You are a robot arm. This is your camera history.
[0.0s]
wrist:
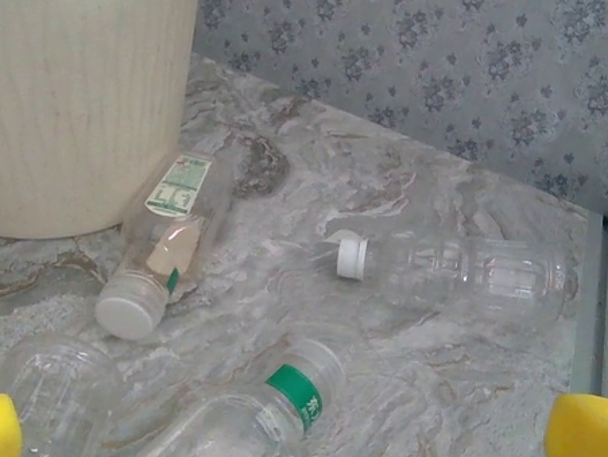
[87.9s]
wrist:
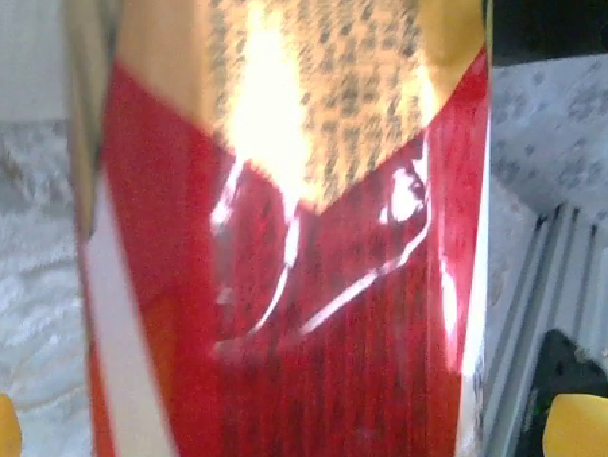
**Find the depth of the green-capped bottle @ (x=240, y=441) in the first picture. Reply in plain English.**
In camera coordinates, the green-capped bottle @ (x=240, y=441) in the first picture has a depth of 25 cm.

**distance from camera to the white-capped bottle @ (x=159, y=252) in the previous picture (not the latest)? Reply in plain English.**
The depth of the white-capped bottle @ (x=159, y=252) in the previous picture (not the latest) is 35 cm.

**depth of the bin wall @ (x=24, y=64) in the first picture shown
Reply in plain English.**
From the lens, the bin wall @ (x=24, y=64) in the first picture shown is about 30 cm away.

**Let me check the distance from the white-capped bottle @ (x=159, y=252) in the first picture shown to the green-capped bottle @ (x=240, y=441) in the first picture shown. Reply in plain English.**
As the crow flies, the white-capped bottle @ (x=159, y=252) in the first picture shown to the green-capped bottle @ (x=240, y=441) in the first picture shown is 15 cm.

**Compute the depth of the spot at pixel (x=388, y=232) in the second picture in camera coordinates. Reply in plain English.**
The depth of the spot at pixel (x=388, y=232) in the second picture is 7 cm.

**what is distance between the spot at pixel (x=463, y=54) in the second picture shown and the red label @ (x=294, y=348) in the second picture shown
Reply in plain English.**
A string stretched from the spot at pixel (x=463, y=54) in the second picture shown to the red label @ (x=294, y=348) in the second picture shown would measure 5 cm.

